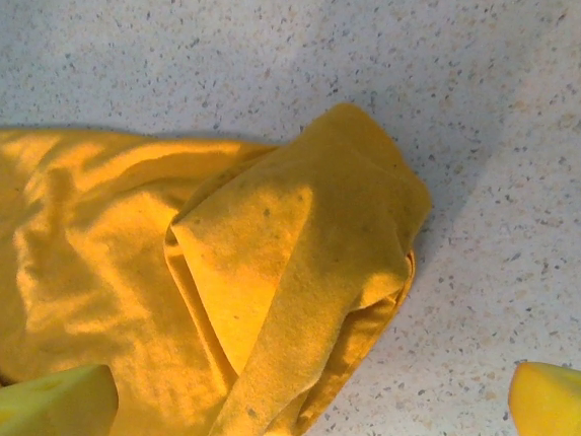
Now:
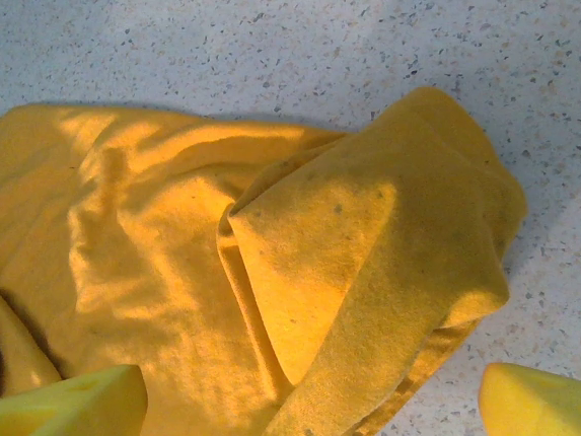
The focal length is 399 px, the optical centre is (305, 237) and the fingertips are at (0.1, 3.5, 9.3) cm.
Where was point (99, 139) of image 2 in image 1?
[44, 160]
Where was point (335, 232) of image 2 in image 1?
[265, 233]
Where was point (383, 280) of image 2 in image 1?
[305, 270]
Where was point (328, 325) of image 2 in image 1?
[264, 316]
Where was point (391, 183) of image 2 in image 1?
[309, 187]
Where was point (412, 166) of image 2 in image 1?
[327, 172]
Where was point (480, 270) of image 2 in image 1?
[383, 255]
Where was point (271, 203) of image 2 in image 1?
[208, 211]
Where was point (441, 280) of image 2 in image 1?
[352, 266]
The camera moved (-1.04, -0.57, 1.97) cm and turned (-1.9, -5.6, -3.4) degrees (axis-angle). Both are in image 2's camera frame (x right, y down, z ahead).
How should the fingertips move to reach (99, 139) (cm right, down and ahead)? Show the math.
Same point in image 1: (44, 160)
Lens distortion: small
Corrected for the turn = (44, 160) rotated by (1.9, 5.6, 3.4) degrees = (100, 137)
Disparity in y = 137 - 139 = -2 px, too small to triangulate
Depth by eye ≈ 26.4 cm
Right of the camera ≈ -13.8 cm
Down from the camera ≈ -6.6 cm
Offset = (right, down, depth) - fingertips = (-13.8, -6.6, 26.4) - (0.1, 3.5, 9.3) = (-13.9, -10.1, 17.1) cm
If I closed now, would that point be between the fingertips? no
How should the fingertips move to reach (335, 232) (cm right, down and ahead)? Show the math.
Same point in image 1: (265, 233)
Lens distortion: small
Corrected for the turn = (265, 233) rotated by (1.9, 5.6, 3.4) degrees = (305, 219)
Disparity in x = 305 - 335 = -30 px
Pixels from centre = 305 - 305 = 0 px
Depth = (focal length * move right - pixels from centre * move ahead) / disparity = (399 * (-1.04) - 0 * 1.97) / (-30) = (-414.96 - 0) / (-30) = -414.96 / (-30) = 13.8 cm
Right of the camera = (x - centre x) * depth / focal length = (335 - 305) * 13.8 / 399 = 1.0 cm
Down from the camera = (y - centre y) * depth / focal length = (232 - 237) * 13.8 / 399 = -0.2 cm
Offset = (right, down, depth) - fingertips = (1.0, -0.2, 13.8) - (0.1, 3.5, 9.3) = (0.9, -3.7, 4.5) cm
If I closed now, would that point be between the fingertips? no
